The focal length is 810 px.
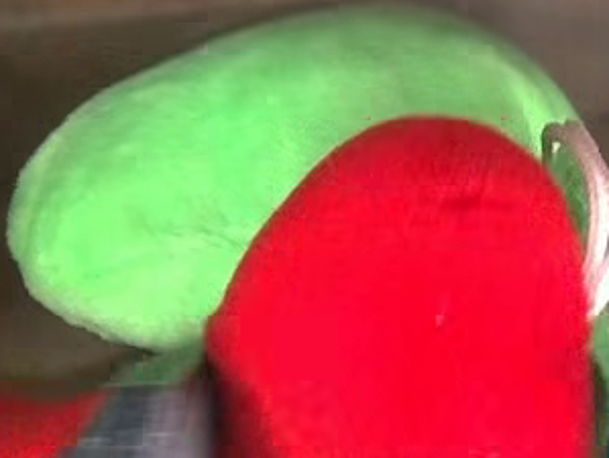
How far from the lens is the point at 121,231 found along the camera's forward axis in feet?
0.423

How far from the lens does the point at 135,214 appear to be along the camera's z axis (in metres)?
0.128

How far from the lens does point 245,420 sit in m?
0.093

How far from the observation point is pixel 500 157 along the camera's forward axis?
9.7 centimetres

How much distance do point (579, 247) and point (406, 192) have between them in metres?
0.022

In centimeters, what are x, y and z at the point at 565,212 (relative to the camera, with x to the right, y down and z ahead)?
(3.1, -0.2, 9.6)

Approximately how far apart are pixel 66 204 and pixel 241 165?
30mm

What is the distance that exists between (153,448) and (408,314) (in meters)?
0.030

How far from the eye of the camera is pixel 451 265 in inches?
3.42

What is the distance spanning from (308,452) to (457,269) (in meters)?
0.026

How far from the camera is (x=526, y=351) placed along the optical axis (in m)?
0.083

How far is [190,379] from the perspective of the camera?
9.1 cm

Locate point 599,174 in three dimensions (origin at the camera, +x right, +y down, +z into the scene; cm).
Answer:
(3.7, -0.7, 10.0)

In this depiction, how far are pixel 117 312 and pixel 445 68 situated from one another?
0.216 ft

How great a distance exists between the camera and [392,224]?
3.59 inches

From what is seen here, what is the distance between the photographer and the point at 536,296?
0.086m

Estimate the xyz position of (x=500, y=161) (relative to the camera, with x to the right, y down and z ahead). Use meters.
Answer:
(0.023, -0.008, 0.096)

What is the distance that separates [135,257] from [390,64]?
0.169 feet
